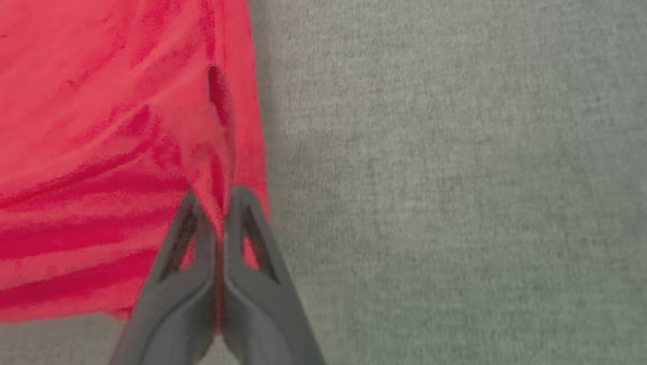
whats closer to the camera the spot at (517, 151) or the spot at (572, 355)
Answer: the spot at (572, 355)
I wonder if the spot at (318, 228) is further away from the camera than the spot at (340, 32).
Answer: nope
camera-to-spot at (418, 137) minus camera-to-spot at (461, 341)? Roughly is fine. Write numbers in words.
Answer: twenty-nine millimetres
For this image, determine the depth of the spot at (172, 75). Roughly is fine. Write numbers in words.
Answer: one hundred ninety millimetres
